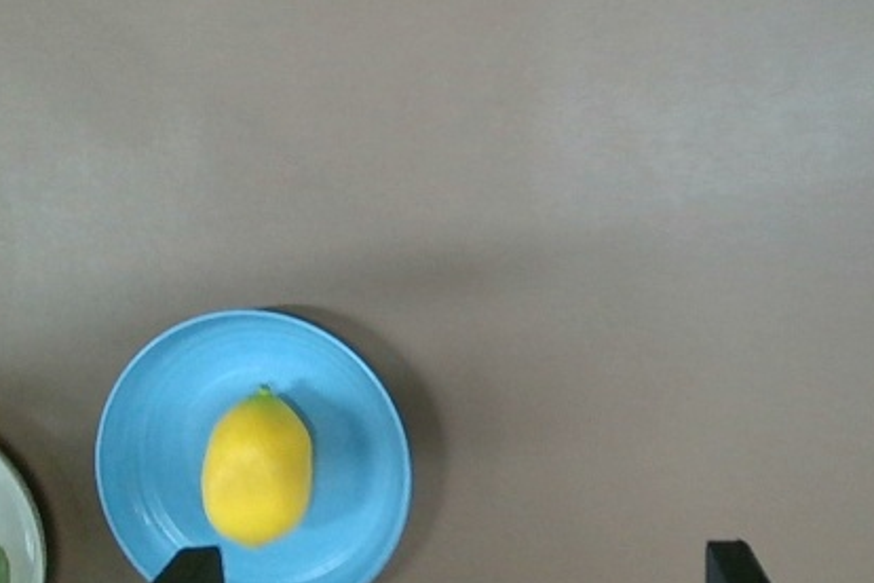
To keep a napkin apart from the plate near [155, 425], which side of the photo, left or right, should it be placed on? right
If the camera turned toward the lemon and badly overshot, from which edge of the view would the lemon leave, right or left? right
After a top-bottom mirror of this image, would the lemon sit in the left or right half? left
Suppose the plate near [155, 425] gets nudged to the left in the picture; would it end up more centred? no
